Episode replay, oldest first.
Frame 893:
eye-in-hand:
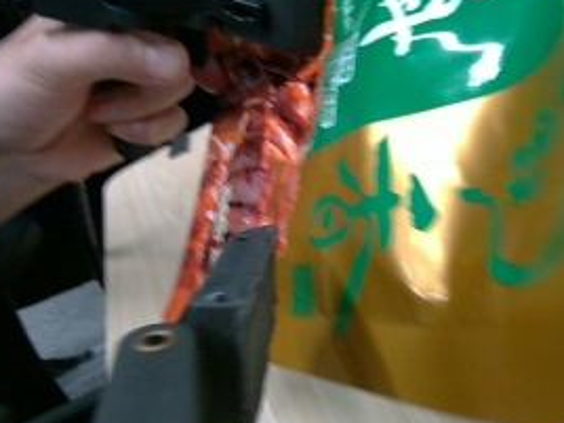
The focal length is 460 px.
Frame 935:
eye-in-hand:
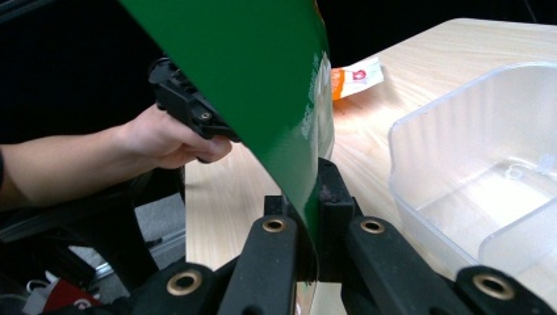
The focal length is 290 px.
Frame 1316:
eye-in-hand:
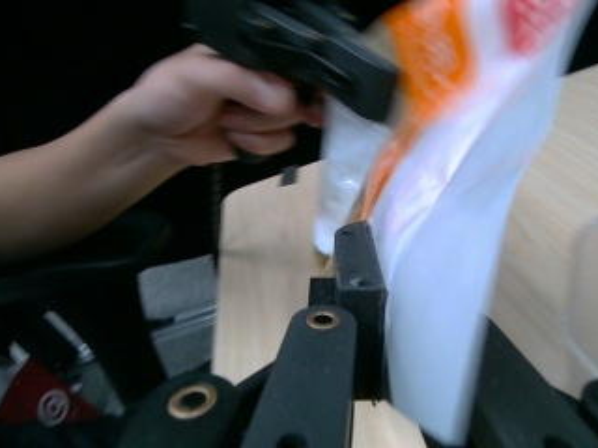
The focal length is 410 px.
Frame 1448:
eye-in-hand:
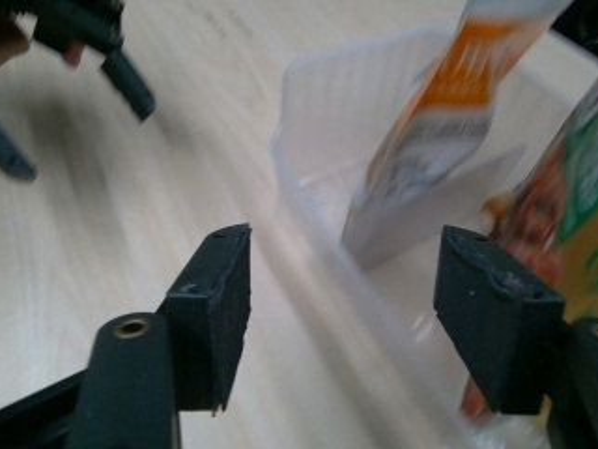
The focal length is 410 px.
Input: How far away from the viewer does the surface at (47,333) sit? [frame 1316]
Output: roughly 130.9 cm
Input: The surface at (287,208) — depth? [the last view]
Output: roughly 27.5 cm
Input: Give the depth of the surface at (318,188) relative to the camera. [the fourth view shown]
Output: roughly 29.0 cm
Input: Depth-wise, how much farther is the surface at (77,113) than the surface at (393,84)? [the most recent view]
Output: roughly 5.3 cm
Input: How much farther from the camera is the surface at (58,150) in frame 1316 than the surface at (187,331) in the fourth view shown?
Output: 26.1 cm
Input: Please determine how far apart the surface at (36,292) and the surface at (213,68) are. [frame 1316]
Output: roughly 31.6 cm
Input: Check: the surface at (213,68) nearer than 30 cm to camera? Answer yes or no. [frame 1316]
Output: yes
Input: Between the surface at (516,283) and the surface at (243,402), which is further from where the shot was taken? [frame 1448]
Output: the surface at (243,402)
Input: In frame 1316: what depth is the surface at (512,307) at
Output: roughly 25.6 cm
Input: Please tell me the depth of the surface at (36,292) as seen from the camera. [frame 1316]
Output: roughly 40.9 cm
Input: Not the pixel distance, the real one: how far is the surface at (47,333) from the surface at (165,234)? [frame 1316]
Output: roughly 114.8 cm
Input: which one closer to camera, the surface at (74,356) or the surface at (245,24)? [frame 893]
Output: the surface at (245,24)
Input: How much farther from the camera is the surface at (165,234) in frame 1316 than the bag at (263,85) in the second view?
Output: 35.9 cm
